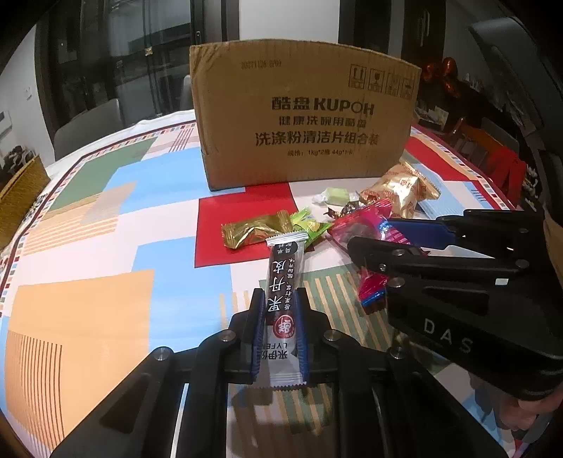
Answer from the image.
[request] Check: pixel [324, 305] nearer than 0.07 m to camera? Answer yes or no.
[reply] no
[request] Check: pixel [170, 304] nearer than 0.067 m to camera? Answer yes or no.
[reply] no
[request] Check: pixel [164, 159] nearer than 0.14 m to camera? Answer yes or no.
[reply] no
